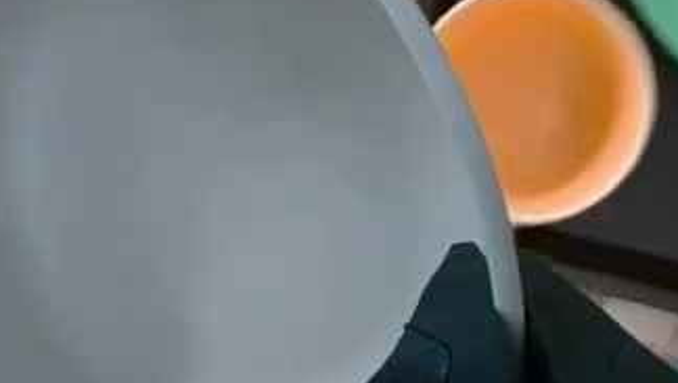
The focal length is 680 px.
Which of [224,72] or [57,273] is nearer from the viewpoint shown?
[224,72]

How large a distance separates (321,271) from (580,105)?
15.6cm

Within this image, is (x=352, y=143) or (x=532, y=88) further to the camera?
(x=532, y=88)

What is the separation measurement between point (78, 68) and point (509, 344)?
0.383ft

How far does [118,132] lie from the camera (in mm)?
156

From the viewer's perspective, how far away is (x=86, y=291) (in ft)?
0.553

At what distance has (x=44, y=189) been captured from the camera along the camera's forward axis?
16.5 cm

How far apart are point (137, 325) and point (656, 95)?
0.253 m

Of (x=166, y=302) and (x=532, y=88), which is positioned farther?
(x=532, y=88)

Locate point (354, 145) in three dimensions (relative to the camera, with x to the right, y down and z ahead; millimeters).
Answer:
(3, -9, 131)

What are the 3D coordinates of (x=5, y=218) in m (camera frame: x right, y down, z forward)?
(-0.074, 0.006, 0.167)

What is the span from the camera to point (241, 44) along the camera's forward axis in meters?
0.136

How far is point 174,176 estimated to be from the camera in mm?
155

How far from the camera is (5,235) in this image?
0.551 ft

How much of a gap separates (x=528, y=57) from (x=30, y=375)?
0.644 feet

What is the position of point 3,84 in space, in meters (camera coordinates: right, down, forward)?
(-0.071, -0.023, 0.158)

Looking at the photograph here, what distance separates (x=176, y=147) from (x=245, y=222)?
2.2cm

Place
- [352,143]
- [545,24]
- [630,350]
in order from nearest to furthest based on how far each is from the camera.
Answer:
[630,350], [352,143], [545,24]

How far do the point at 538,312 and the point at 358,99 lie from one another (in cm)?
5.9

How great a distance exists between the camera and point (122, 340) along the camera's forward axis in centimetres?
16.8

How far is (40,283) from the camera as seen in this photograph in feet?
0.557

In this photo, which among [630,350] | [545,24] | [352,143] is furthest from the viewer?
[545,24]

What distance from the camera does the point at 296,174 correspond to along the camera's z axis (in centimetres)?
14.2
